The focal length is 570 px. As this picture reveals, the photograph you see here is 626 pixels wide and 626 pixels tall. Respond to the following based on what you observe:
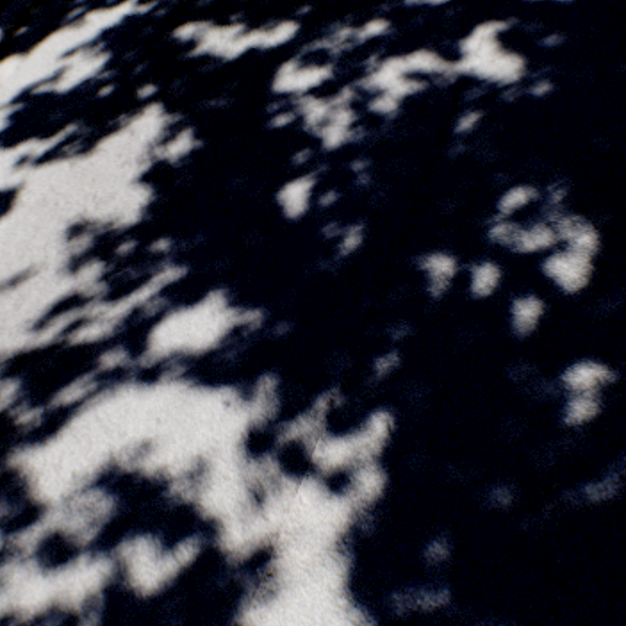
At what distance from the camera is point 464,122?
3901mm

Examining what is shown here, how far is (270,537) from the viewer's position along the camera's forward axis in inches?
127

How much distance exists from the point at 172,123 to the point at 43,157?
113cm

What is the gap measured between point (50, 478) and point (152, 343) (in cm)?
98

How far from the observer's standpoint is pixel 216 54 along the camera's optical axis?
4.62 meters

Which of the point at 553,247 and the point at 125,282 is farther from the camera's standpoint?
the point at 125,282

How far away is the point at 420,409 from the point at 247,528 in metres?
1.14

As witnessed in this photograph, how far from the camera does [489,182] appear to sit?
3699 millimetres

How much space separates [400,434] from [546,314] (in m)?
1.09

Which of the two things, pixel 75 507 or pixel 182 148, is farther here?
pixel 182 148

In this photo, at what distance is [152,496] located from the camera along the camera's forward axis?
11.2ft

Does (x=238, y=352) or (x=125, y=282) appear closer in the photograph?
(x=238, y=352)

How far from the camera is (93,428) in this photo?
3.64m

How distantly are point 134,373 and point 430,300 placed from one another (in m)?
1.92

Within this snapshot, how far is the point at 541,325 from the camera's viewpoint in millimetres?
3322

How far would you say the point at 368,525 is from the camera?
3.15 m

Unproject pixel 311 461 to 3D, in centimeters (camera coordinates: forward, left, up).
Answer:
(331, 1, -80)

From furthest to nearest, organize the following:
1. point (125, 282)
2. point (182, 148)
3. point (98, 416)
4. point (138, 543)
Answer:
point (182, 148) → point (125, 282) → point (98, 416) → point (138, 543)

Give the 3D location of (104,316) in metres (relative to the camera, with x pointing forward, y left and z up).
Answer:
(3.91, 1.42, -0.01)

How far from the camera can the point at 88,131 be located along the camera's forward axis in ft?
15.1

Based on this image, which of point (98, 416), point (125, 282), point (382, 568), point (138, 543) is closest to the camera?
point (382, 568)

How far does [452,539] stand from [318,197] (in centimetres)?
222

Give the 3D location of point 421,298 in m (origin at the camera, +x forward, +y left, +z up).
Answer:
(3.52, -0.67, 0.10)
